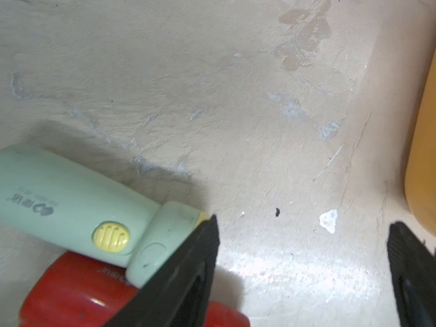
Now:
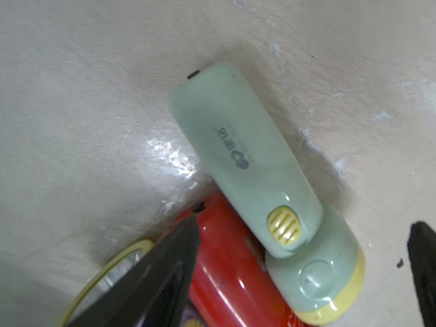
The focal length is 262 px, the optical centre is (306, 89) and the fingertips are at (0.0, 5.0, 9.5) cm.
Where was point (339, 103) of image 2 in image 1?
[155, 123]
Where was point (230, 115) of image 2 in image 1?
[21, 181]
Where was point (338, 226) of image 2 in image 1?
[169, 212]
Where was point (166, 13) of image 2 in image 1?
out of view
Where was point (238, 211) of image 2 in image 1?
[73, 251]
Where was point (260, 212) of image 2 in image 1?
[83, 239]
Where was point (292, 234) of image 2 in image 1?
[119, 239]
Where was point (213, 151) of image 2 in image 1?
[19, 216]
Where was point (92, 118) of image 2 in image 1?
out of view
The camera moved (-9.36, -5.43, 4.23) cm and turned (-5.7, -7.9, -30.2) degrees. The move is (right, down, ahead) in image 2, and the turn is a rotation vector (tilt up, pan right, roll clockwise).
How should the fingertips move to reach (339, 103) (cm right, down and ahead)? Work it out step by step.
Match in image 1: (155, 123)
Lens distortion: small
Without the rotation = (155, 123) rotated by (5.7, 7.9, 30.2) degrees = (207, 30)
Shift in x = 207 - 339 = -132 px
Pixels from centre = 207 - 306 = -99 px
Depth = (focal length * move right - pixels from centre * move ahead) / shift = (262 * (-9.36) - (-99) * 4.23) / (-132) = (-2452.32 - (-418.77)) / (-132) = -2033.55 / (-132) = 15.4 cm
Right of the camera = (x - centre x) * depth / focal length = (339 - 306) * 15.4 / 262 = 1.9 cm
Down from the camera = (y - centre y) * depth / focal length = (103 - 89) * 15.4 / 262 = 0.8 cm
From the fingertips = (right, down, depth) - fingertips = (1.9, 0.8, 15.4) - (0.0, 5.0, 9.5) = (1.9, -4.2, 5.9) cm
Between the fingers? no
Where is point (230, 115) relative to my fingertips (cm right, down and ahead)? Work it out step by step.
Match in image 1: (21, 181)
Lens distortion: small
Without the rotation = (21, 181) rotated by (5.7, 7.9, 30.2) degrees = (89, 18)
Shift in x = 89 - 230 = -141 px
Pixels from centre = 89 - 306 = -217 px
Depth = (focal length * move right - pixels from centre * move ahead) / shift = (262 * (-9.36) - (-217) * 4.23) / (-141) = (-2452.32 - (-917.91)) / (-141) = -1534.41 / (-141) = 10.9 cm
Right of the camera = (x - centre x) * depth / focal length = (230 - 306) * 10.9 / 262 = -3.2 cm
Down from the camera = (y - centre y) * depth / focal length = (115 - 89) * 10.9 / 262 = 1.1 cm
From the fingertips = (right, down, depth) - fingertips = (-3.2, 1.1, 10.9) - (0.0, 5.0, 9.5) = (-3.2, -3.9, 1.4) cm
Between the fingers? no
